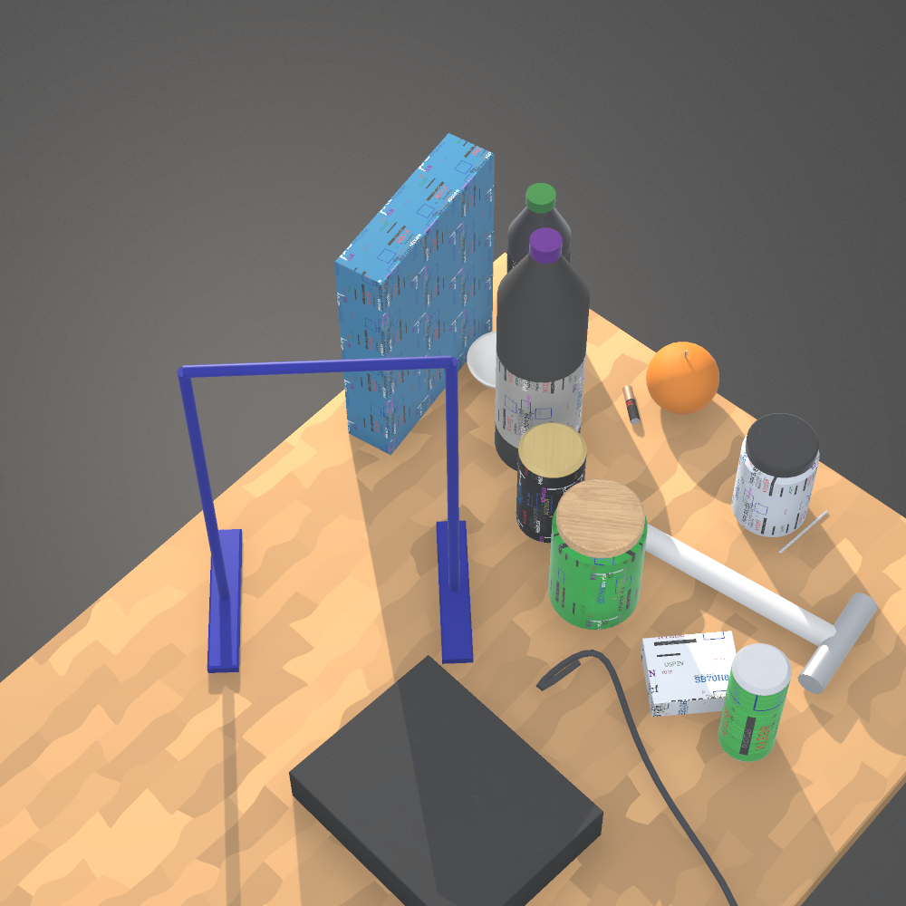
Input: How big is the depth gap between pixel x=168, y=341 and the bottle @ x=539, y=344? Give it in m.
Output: 1.37 m
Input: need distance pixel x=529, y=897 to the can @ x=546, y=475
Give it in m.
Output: 0.40 m
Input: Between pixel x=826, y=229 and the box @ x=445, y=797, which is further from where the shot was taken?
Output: pixel x=826, y=229
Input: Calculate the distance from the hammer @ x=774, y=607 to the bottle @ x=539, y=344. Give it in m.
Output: 0.34 m
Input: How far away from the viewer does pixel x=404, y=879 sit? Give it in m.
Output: 1.79 m
